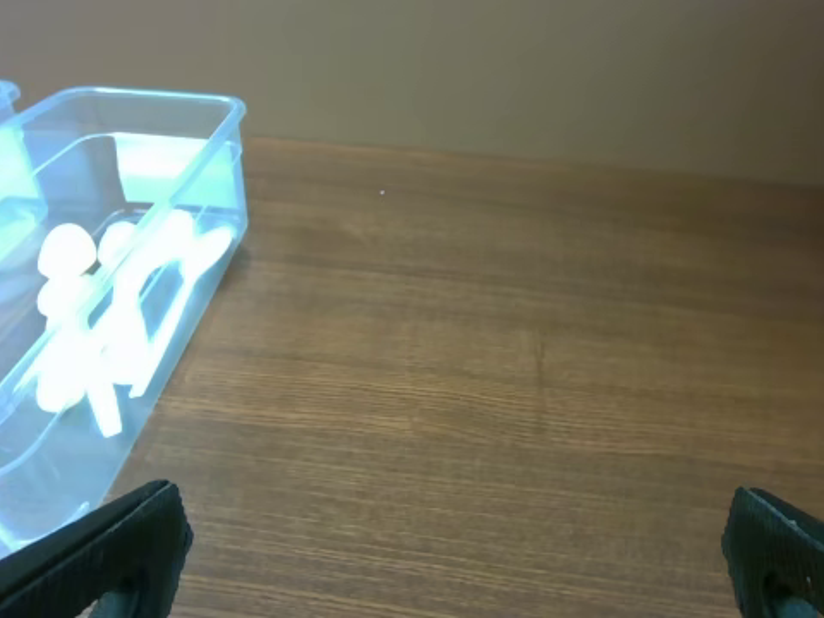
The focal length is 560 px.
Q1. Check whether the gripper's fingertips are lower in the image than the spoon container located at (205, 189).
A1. Yes

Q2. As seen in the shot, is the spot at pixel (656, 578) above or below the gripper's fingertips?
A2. Below

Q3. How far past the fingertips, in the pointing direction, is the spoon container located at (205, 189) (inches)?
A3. 11 inches

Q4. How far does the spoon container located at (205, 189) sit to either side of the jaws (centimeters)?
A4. Left: 16 centimeters

